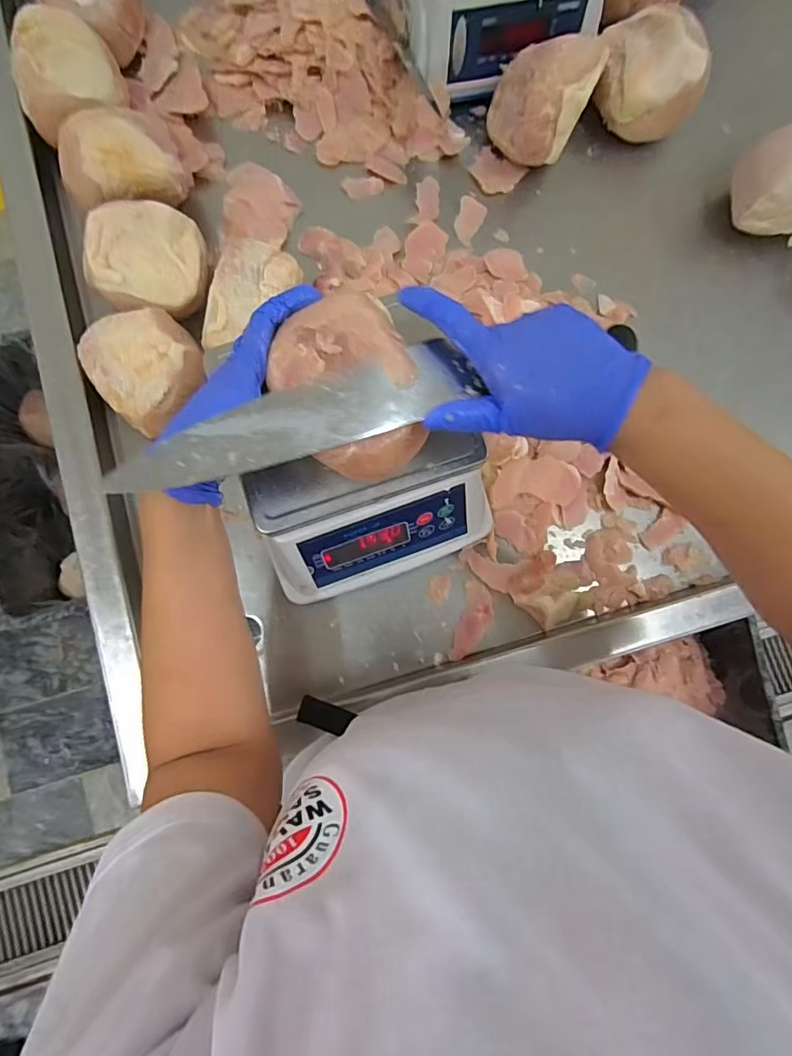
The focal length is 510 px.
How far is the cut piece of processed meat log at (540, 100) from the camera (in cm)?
61.4
